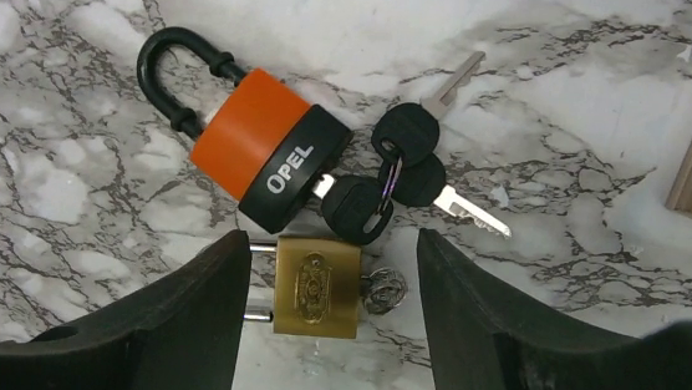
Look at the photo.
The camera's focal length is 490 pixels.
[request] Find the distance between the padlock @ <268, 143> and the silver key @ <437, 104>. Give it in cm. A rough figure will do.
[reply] 6
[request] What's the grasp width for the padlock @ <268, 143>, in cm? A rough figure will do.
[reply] 4
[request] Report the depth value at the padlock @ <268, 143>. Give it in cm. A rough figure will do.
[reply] 17
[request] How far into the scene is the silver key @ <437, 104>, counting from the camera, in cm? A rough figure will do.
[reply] 18
